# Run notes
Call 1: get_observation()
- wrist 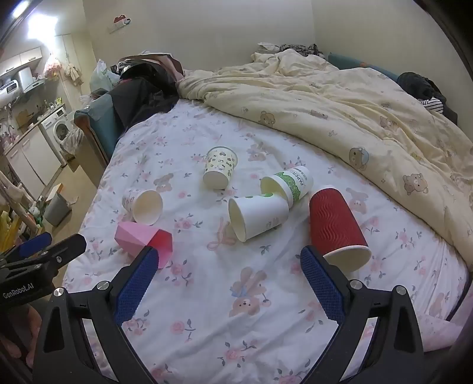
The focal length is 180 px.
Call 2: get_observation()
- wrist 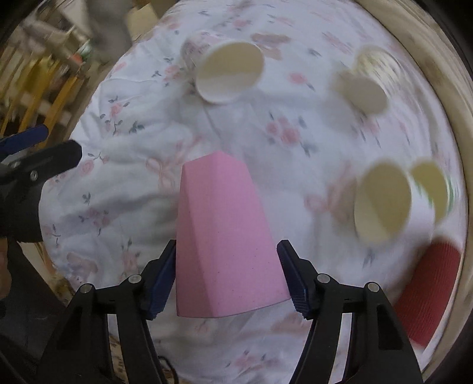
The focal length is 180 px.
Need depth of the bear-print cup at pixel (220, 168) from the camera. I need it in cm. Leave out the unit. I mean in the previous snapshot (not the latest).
35.0
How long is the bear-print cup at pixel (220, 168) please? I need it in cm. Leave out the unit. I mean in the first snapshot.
9.3
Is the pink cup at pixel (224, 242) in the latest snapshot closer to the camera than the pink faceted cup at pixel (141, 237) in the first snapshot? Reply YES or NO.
YES
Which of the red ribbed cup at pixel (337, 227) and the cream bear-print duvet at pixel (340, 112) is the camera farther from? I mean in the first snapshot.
cream bear-print duvet
